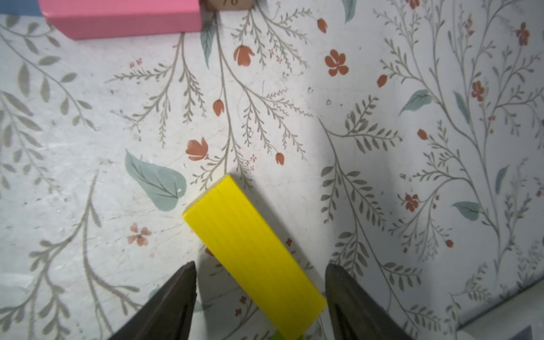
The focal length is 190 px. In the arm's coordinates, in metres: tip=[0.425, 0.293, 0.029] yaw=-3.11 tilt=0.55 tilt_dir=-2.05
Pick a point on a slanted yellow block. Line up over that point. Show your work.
Slanted yellow block: pixel (253, 253)
Spot straight below the gripper: (263, 271)
Gap right in the picture: about -0.006 m
Gap up in the picture: about 0.010 m
Picture right, in the arm's axes = (cos(yaw), sin(yaw)) = (cos(-3.11), sin(-3.11)) = (-1.000, -0.032)
Picture up, in the arm's axes = (-sin(yaw), cos(yaw)) = (0.032, -1.000)
Move = gap right * picture right + gap up * picture up = -0.006 * (-1.000, -0.032) + 0.010 * (0.032, -1.000) = (0.006, -0.010) m
Goal = tip + move = (0.425, 0.293) + (0.006, -0.010) = (0.431, 0.283) m
Distance to move = sqrt(0.006^2 + (-0.010)^2) = 0.012 m
Lined up before the move (within 0.02 m)? 0.012 < 0.02, so yes
